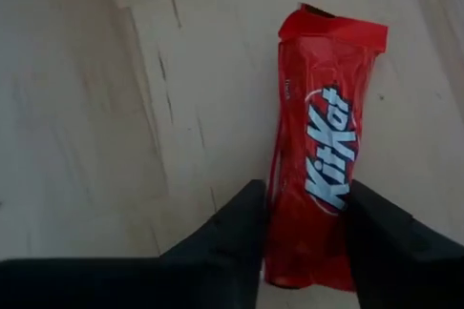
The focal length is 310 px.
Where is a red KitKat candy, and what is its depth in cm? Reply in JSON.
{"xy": [320, 156], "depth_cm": 8.9}
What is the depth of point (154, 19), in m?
0.11
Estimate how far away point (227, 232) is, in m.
0.07
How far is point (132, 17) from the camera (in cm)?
11.2
